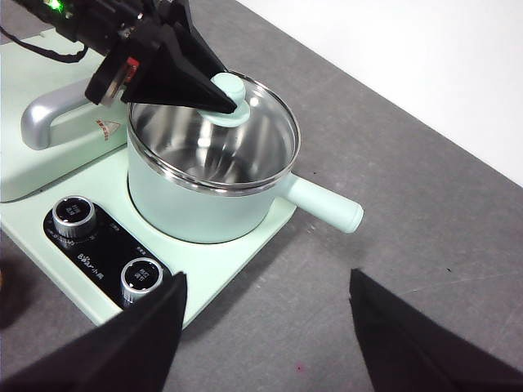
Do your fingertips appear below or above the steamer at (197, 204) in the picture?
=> below
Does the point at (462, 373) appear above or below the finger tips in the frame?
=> below
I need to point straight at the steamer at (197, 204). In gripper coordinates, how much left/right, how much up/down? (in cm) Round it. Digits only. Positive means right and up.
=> [-6, -5]
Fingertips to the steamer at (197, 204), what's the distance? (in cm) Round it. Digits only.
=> 20
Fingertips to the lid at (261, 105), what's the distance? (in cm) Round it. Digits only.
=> 28
